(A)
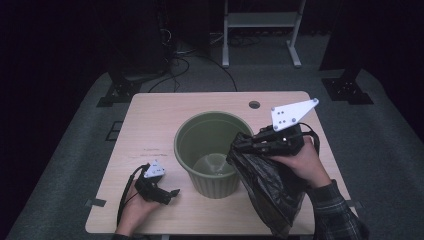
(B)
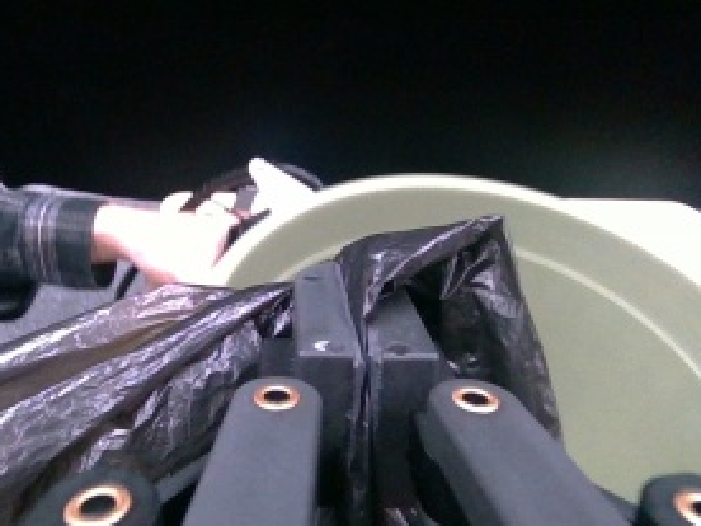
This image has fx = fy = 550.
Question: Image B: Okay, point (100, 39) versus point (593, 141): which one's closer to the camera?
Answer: point (100, 39)

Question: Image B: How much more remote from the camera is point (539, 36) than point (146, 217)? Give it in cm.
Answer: 80

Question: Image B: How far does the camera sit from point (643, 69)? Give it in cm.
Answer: 130

